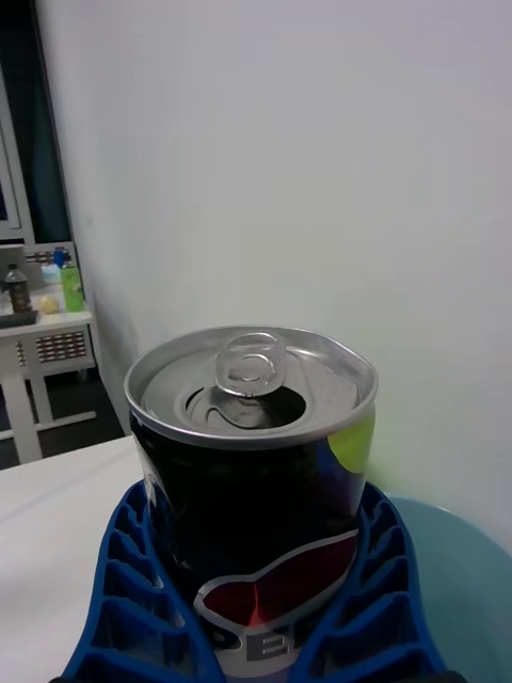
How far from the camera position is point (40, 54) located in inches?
114.08

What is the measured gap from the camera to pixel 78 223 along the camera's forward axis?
103.72 inches

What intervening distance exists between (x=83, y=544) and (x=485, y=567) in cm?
52.4

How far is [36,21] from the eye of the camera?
282.9 cm

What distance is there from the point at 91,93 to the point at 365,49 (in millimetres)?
1480

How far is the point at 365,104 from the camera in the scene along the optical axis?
343mm

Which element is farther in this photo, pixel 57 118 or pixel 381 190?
pixel 57 118

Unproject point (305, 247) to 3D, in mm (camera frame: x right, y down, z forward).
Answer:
(59, -107, 459)

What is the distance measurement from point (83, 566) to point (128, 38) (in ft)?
3.525

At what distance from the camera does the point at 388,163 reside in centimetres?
33.4

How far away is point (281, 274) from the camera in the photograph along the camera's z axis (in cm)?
51.8

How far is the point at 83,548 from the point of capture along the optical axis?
0.592 m

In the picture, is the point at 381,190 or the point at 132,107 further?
the point at 132,107

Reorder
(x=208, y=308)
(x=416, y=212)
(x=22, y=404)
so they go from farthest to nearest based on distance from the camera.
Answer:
1. (x=22, y=404)
2. (x=208, y=308)
3. (x=416, y=212)

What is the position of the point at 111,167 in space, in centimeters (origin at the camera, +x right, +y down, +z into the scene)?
(-46.5, -59.0, 138.3)

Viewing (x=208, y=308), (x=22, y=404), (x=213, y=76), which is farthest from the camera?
(x=22, y=404)

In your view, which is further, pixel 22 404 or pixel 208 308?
pixel 22 404

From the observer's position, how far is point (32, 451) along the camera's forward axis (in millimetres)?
1535

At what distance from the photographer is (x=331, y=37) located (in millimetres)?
365

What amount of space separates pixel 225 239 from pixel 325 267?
10.15 inches

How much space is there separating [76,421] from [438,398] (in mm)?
2718

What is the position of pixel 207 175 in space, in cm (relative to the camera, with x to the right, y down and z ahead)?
(-7.0, -27.0, 66.8)

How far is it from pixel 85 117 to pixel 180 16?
122.7 cm
